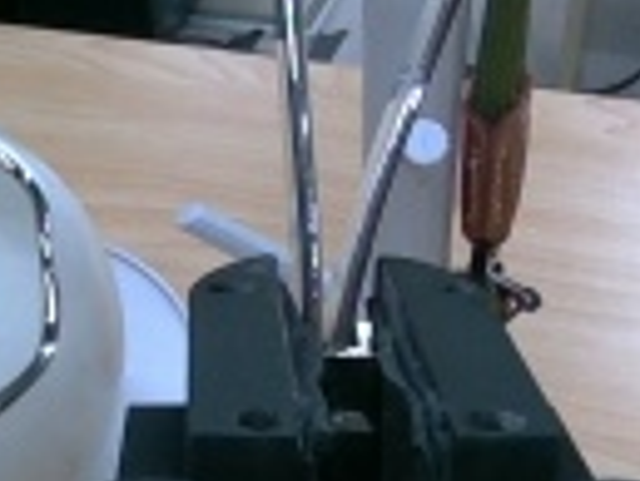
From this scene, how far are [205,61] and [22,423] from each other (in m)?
0.297

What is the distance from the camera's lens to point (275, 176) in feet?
1.414

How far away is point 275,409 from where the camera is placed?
8.2cm

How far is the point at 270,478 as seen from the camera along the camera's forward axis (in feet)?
0.260

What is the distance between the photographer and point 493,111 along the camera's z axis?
215mm

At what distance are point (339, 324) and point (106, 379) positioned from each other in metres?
0.141

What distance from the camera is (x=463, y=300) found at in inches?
4.22

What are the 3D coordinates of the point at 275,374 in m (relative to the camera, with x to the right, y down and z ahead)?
(-0.004, 0.011, 0.088)

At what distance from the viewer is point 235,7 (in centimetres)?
183.2

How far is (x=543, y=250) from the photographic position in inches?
15.47

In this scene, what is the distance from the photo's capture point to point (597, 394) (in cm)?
34.0

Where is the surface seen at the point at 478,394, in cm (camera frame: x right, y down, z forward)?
(1.2, 1.2, 8.5)

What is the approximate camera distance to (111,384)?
26.6 centimetres

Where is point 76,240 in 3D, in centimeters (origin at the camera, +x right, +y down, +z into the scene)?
(-5.8, 0.0, 25.5)
